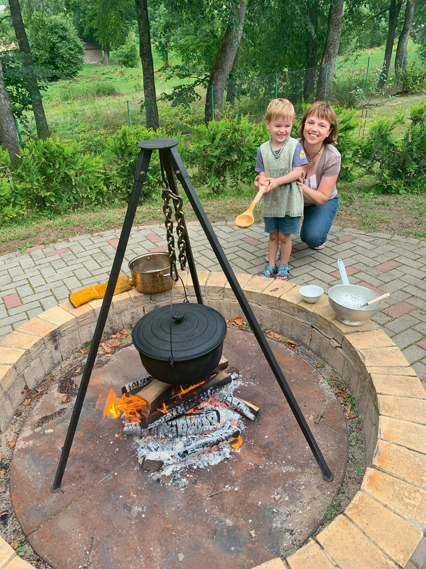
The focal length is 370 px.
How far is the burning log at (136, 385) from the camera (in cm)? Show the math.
Opposite edges: (121, 392), (151, 379)
Real size ~ 20.5 cm
Size in the image = sqrt((151 - 121)**2 + (392 - 379)**2) = 33 px
Distance = focal length * real size / size in the image = 370 * 20.5 / 33 = 229.8 cm
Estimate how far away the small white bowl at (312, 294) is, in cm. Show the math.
Opposite edges: (299, 292), (323, 292)
Real size ~ 18.1 cm
Size in the image = 323 - 299 = 24 px
Distance = focal length * real size / size in the image = 370 * 18.1 / 24 = 279.0 cm
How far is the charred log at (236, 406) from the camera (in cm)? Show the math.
Opposite edges: (217, 394), (257, 415)
Real size ~ 27.3 cm
Size in the image = sqrt((257 - 217)**2 + (415 - 394)**2) = 45 px
Distance = focal length * real size / size in the image = 370 * 27.3 / 45 = 224.5 cm
